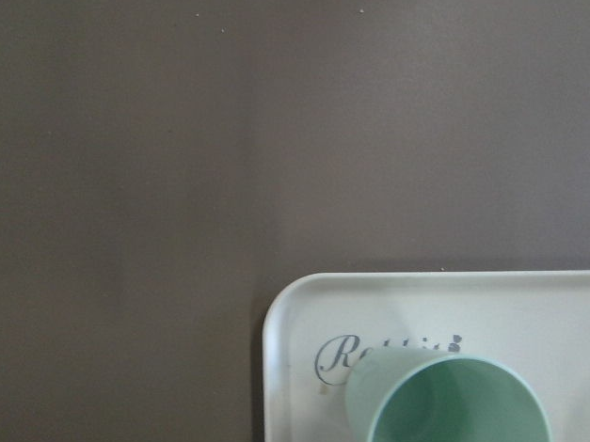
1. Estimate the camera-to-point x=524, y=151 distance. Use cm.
The distance between the lens and point x=524, y=151 is 27.7 cm.
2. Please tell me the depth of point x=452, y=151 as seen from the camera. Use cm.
The range from the camera to point x=452, y=151 is 27.1 cm.
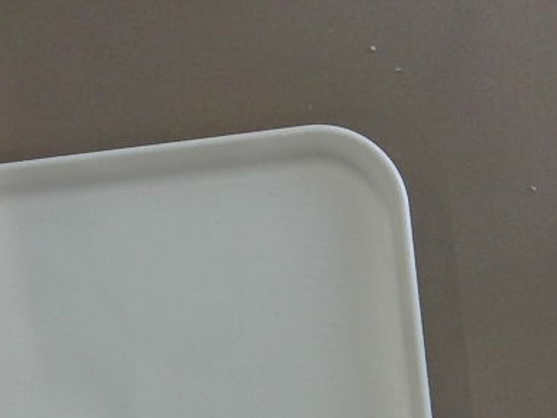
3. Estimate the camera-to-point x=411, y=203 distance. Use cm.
The distance between the lens and point x=411, y=203 is 26.0 cm.
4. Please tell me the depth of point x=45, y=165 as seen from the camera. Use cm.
The range from the camera to point x=45, y=165 is 27.4 cm.
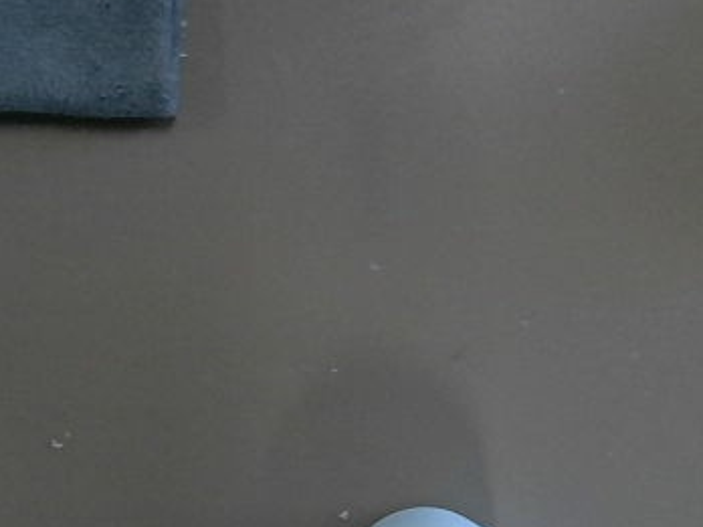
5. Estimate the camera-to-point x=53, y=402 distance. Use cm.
The distance between the lens and point x=53, y=402 is 33.4 cm.
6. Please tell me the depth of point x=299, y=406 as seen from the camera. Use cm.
The range from the camera to point x=299, y=406 is 33.5 cm.
